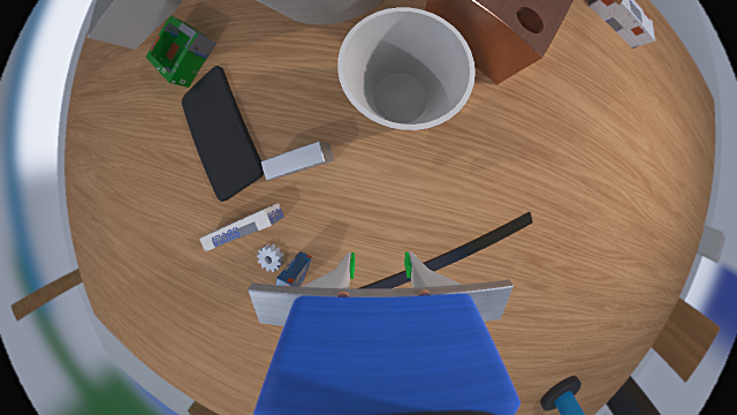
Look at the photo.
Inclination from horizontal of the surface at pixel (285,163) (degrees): 0
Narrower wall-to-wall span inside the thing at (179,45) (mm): 45
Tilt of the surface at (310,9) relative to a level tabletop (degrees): 78
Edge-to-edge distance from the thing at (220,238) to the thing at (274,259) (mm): 20
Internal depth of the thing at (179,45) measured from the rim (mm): 26
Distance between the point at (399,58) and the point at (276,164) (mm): 128
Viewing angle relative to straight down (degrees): 13
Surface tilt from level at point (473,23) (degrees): 90
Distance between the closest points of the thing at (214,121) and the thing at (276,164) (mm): 16
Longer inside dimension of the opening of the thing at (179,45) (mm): 68
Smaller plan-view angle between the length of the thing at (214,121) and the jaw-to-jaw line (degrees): 64
